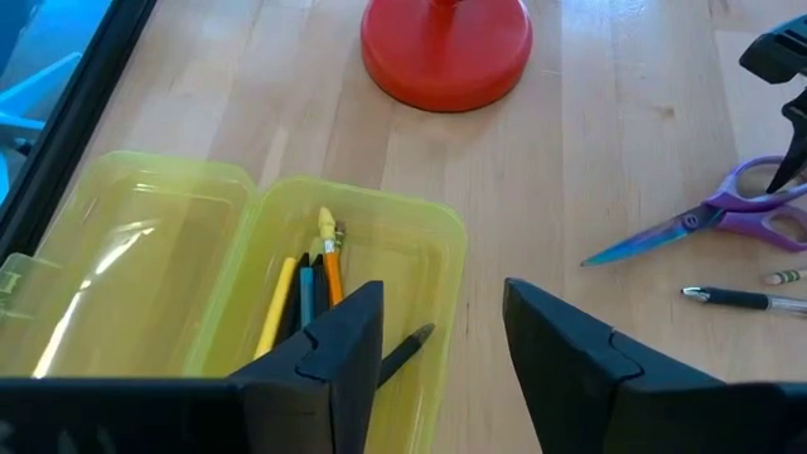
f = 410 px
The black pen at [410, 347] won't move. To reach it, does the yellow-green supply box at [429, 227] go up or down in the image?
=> down
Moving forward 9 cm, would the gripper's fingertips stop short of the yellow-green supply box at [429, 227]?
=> yes
